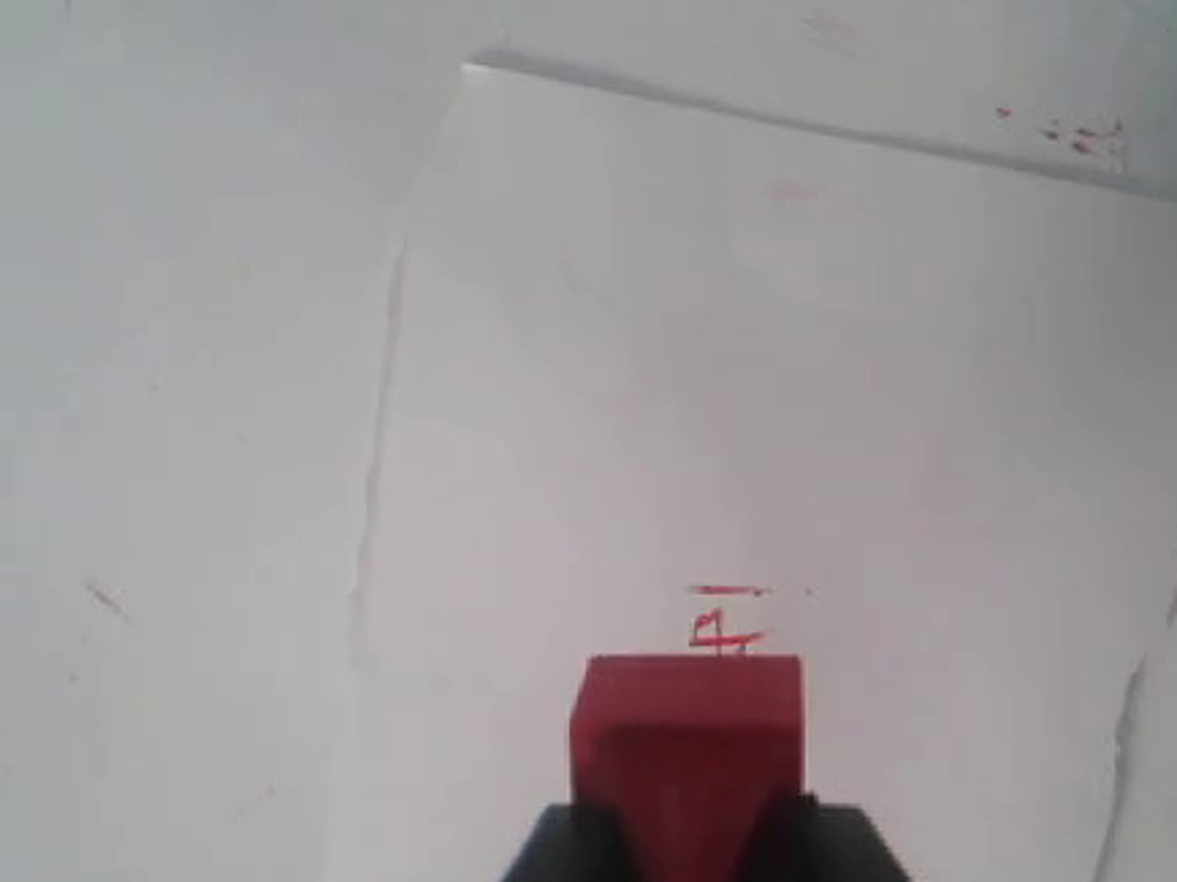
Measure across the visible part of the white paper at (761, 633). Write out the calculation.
Physical size ~ 10.4 cm
Edge pixels: (368, 556), (1119, 704)
Size in pixels = sqrt((1119 - 368)**2 + (704 - 556)**2) = 765 px
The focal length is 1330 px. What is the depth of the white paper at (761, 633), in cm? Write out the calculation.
Depth = focal length * physical size / size in pixels = 1330 * 10.4 / 765 = 18.1 cm
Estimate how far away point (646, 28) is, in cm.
16.7
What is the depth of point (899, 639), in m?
0.179
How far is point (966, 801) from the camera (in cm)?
18.3
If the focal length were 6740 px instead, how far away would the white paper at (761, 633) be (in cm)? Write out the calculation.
Depth = focal length * physical size / size in pixels = 6740 * 10.4 / 765 = 91.6 cm
